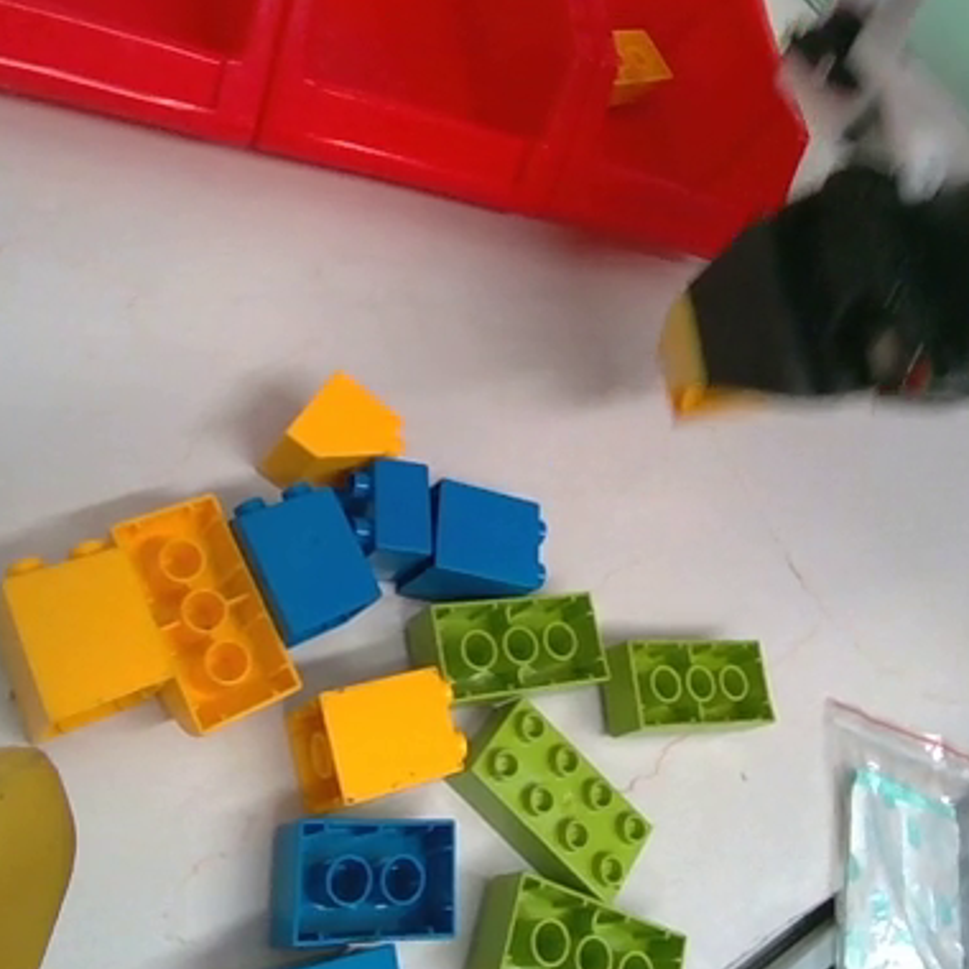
> If the blue brick at column 353, row 883 had been mistakenly moved to exactly where the lime green lego at column 669, row 687 is, which way would it need to go back in the image, left or right?
left
> Measuring how far the lime green lego at column 669, row 687 is from the blue brick at column 353, row 883, with the tape's end hooked on the lime green lego at column 669, row 687, which way does the tape run across the photo: right or left?
left
